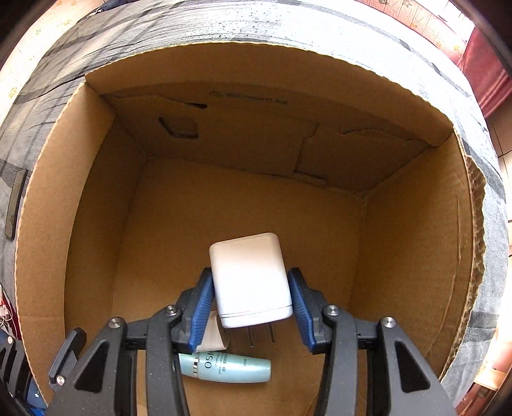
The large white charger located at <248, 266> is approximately 3.9 centimeters in width.
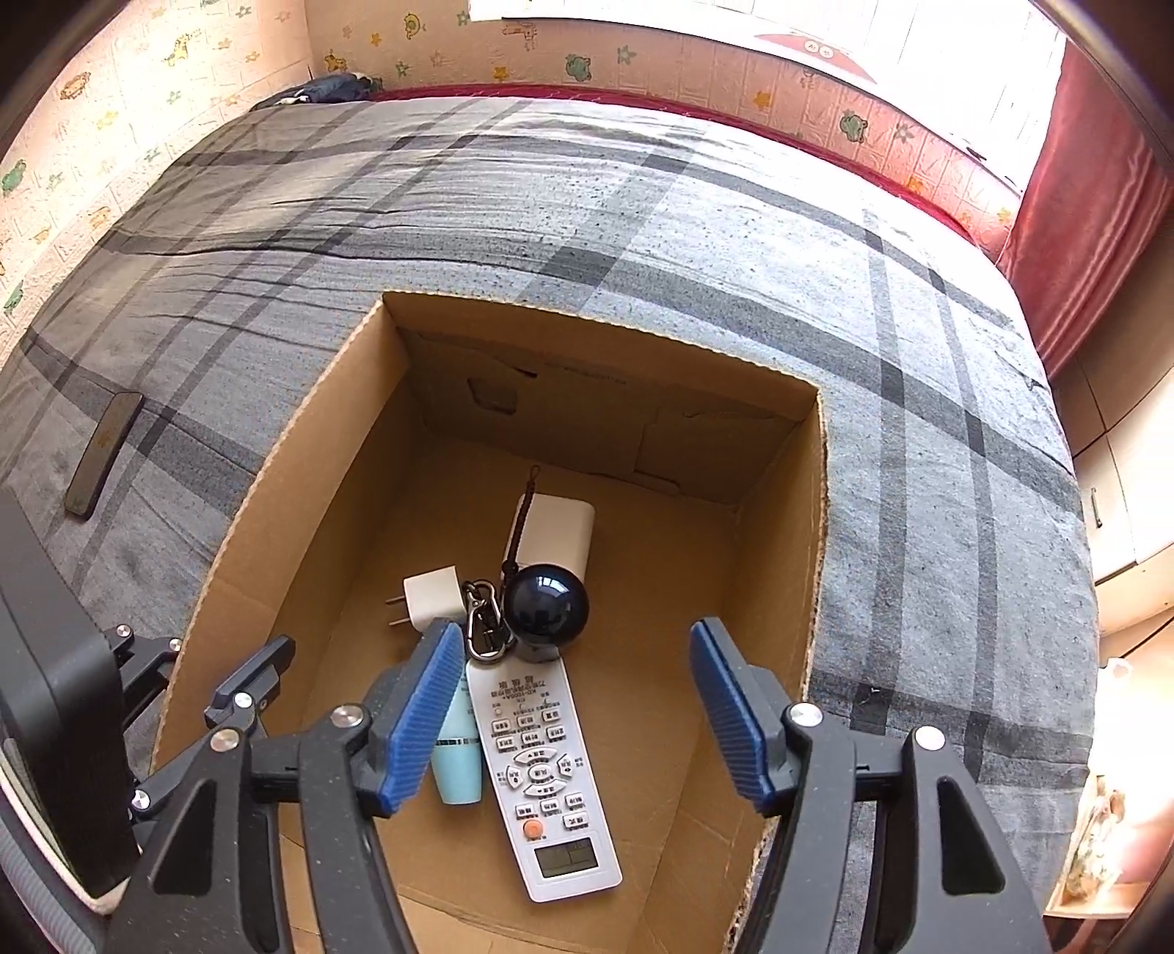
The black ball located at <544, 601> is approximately 3.6 centimeters in width.
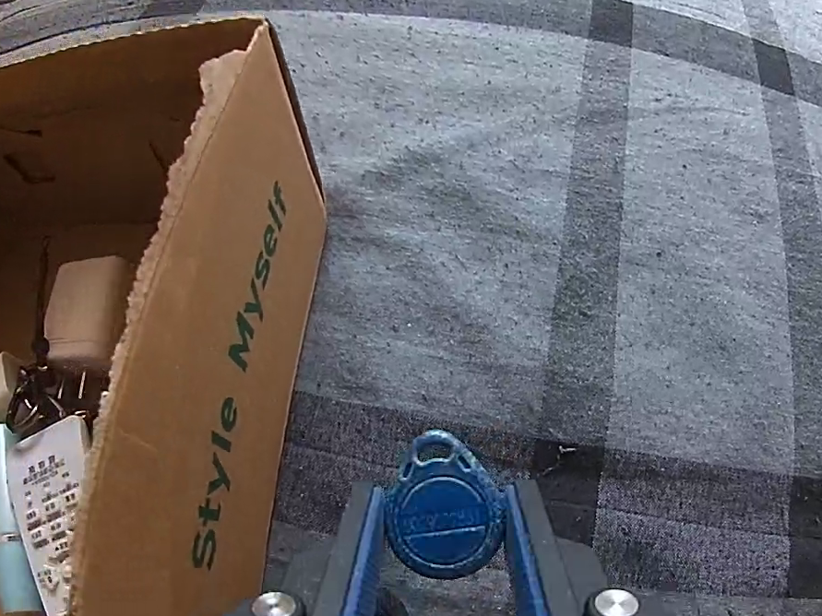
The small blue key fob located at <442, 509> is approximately 2.7 centimeters in width.
